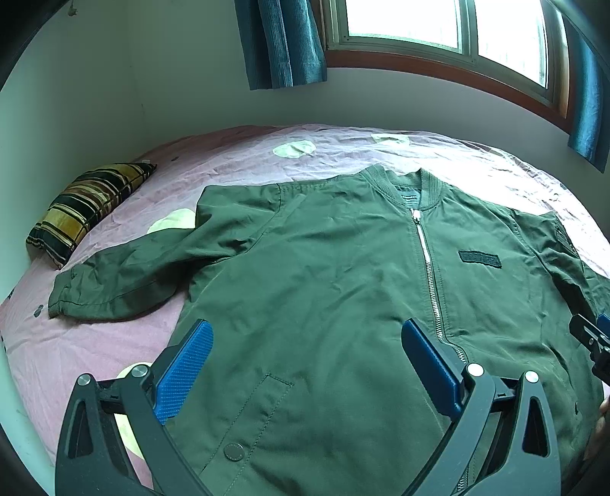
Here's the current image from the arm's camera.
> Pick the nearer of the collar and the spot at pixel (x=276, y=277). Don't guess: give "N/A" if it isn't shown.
spot at pixel (x=276, y=277)
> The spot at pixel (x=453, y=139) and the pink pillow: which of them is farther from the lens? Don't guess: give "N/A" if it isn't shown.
N/A
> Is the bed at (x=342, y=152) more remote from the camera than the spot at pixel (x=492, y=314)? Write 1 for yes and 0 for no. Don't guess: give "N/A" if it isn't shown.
1
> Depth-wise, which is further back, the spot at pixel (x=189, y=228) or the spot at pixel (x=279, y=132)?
spot at pixel (x=279, y=132)
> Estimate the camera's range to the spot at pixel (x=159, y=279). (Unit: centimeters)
21.9
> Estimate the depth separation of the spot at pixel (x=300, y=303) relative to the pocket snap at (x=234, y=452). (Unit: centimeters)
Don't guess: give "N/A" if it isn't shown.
10.1
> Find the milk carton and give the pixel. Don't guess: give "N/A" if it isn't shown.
N/A
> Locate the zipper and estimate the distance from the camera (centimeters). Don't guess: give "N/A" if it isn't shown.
(x=429, y=268), 24.6cm
